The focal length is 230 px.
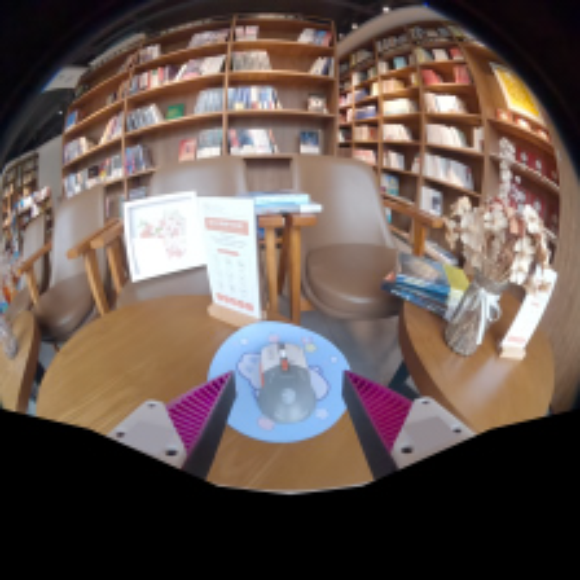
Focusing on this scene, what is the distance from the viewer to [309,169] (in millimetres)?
896

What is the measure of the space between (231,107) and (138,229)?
1.280 m

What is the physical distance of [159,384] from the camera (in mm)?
267

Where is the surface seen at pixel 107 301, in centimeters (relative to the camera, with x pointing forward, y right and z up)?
(67.1, -72.1, -4.9)

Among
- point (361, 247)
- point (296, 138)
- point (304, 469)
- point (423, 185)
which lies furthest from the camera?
point (423, 185)

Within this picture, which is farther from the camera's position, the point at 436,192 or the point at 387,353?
the point at 436,192

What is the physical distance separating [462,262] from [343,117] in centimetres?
324.6

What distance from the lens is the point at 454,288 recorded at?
0.419 metres

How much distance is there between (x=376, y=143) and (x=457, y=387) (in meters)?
3.267

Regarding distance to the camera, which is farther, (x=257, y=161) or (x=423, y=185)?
(x=423, y=185)

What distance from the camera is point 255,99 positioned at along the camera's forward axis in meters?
1.215

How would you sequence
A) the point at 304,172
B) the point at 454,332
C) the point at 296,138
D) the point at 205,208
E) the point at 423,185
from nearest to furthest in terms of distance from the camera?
the point at 205,208 < the point at 454,332 < the point at 304,172 < the point at 296,138 < the point at 423,185

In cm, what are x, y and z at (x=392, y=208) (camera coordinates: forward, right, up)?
(101.5, 51.6, 40.9)

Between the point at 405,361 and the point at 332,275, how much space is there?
16.70 inches

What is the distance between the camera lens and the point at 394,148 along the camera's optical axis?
7.562 ft

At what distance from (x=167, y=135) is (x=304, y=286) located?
6.003ft

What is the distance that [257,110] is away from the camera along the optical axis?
126.2 cm

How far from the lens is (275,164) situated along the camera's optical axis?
5.869 ft

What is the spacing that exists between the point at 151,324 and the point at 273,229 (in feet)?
1.472

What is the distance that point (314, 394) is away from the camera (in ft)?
0.823

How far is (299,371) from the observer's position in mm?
257

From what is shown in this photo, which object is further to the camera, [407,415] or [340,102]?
[340,102]

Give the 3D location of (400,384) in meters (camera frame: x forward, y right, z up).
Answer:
(0.695, 0.395, -0.343)
